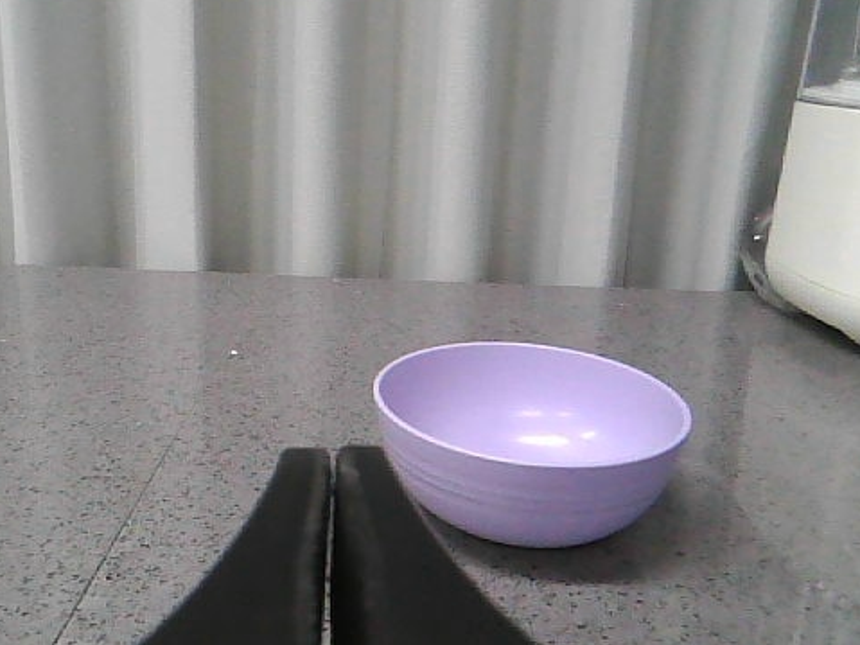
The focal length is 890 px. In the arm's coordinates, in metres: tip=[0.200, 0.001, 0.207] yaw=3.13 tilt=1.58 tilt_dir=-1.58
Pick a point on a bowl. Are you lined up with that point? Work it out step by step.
Bowl: at (534, 444)
Going straight down, the gripper lands: below the picture
Error right in the picture ≈ 0.107 m
Error up in the picture ≈ 0.279 m
Picture right, in the arm's axes = (cos(yaw), sin(yaw)) = (cos(3.13), sin(3.13)) = (-1.000, 0.012)
Picture up, in the arm's axes = (-sin(yaw), cos(yaw)) = (-0.012, -1.000)
Move = error right × picture right + error up × picture up = 0.107 × (-1.000, 0.012) + 0.279 × (-0.012, -1.000) = (-0.110, -0.278) m
Target = tip + move = (0.200, 0.001) + (-0.110, -0.278) = (0.090, -0.277) m
Distance to move = √((-0.110)² + (-0.278)²) = 0.299 m
Lined up (within 0.02 m)? 0.299 ≥ 0.02, so no
